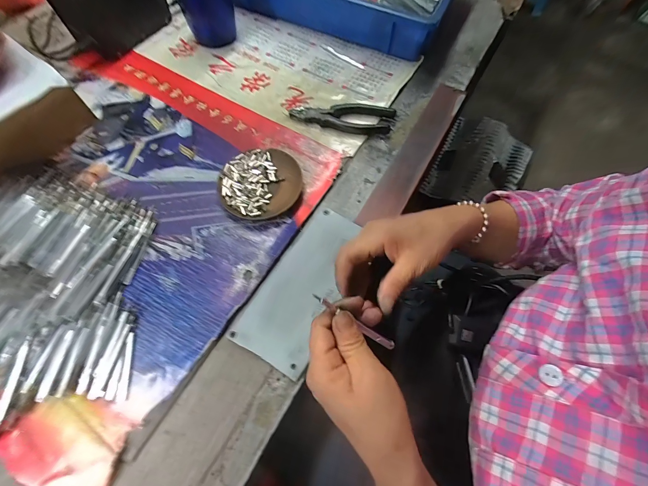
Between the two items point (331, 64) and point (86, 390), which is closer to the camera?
point (86, 390)

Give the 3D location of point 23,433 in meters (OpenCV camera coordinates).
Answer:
(-0.300, 0.190, 0.287)

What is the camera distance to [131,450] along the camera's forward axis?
283 mm

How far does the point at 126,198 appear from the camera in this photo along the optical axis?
0.394 meters

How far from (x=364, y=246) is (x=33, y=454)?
38.1 centimetres

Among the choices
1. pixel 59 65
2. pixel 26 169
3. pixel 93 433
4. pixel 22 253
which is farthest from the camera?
pixel 59 65

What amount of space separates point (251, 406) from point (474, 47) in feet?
2.328

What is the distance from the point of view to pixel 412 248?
0.872ft

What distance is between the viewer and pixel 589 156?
4.887ft

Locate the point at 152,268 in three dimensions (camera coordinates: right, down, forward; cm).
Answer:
(-21.6, 3.2, 36.2)

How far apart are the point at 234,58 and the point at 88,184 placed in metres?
0.322

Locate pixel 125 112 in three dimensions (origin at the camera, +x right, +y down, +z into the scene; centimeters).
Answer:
(-31.5, -20.8, 45.9)

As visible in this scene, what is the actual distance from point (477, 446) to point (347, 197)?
30.2 centimetres

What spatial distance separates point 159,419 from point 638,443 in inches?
14.84

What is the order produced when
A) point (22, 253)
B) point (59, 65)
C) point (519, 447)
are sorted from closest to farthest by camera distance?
point (519, 447) → point (22, 253) → point (59, 65)

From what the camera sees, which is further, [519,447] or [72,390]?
[72,390]

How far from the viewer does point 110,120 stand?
451mm

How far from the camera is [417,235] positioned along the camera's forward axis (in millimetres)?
267

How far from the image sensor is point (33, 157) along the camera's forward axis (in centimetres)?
40.8

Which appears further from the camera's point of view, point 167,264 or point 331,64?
point 331,64

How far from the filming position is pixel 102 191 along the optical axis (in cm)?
39.9

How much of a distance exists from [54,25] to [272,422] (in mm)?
752

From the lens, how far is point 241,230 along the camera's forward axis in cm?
38.6
